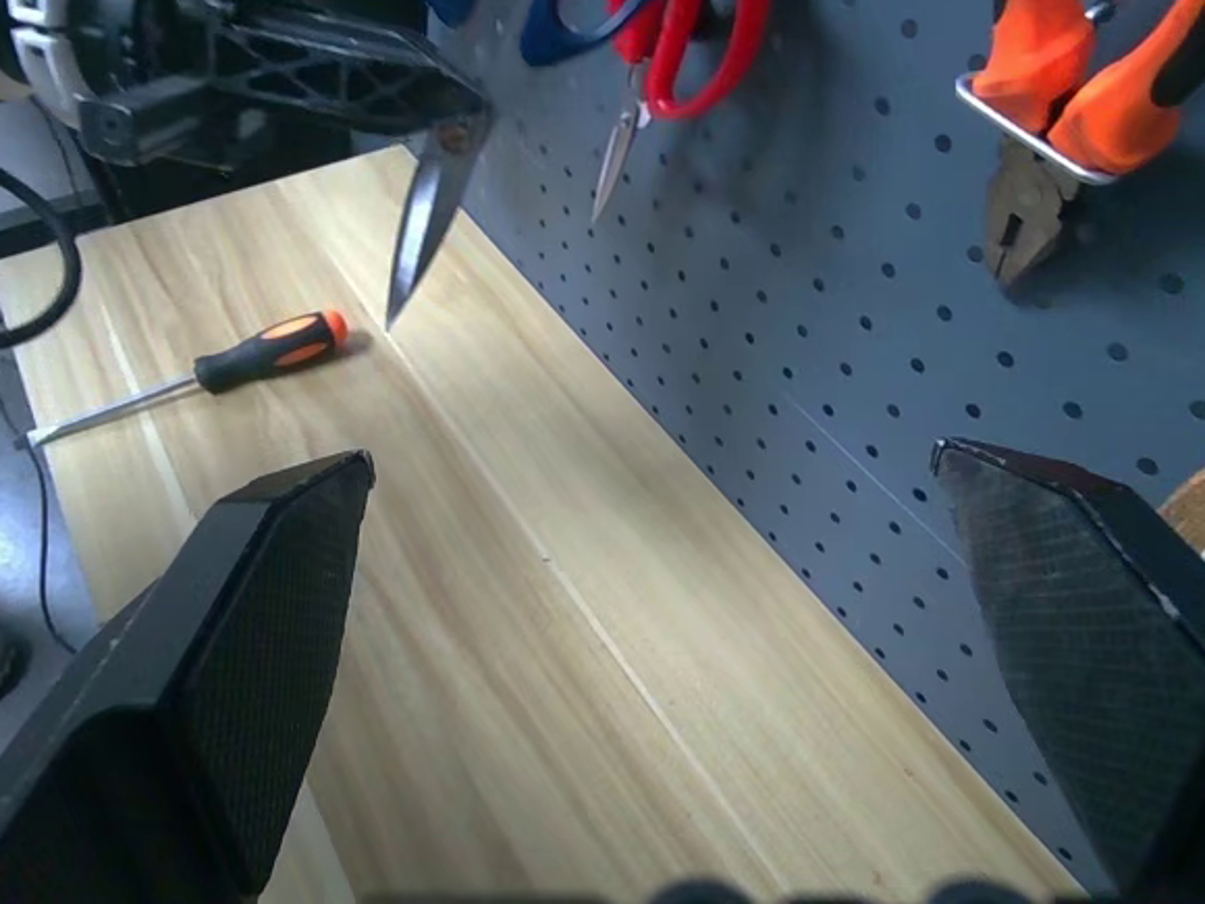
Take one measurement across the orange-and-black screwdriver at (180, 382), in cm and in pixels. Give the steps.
Physical size ~ 17.7 cm
Endpoints: (28, 433), (346, 327)
Size in pixels = sqrt((346 - 28)**2 + (433 - 327)**2) = 335 px
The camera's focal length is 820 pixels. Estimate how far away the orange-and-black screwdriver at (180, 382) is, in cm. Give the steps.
Depth = focal length * physical size / size in pixels = 820 * 17.7 / 335 = 43.3 cm
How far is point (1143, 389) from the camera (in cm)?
22.8
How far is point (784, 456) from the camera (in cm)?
37.8
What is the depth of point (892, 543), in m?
0.34
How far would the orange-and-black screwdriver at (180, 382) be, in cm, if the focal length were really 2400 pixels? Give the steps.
Depth = focal length * physical size / size in pixels = 2400 * 17.7 / 335 = 126.8 cm
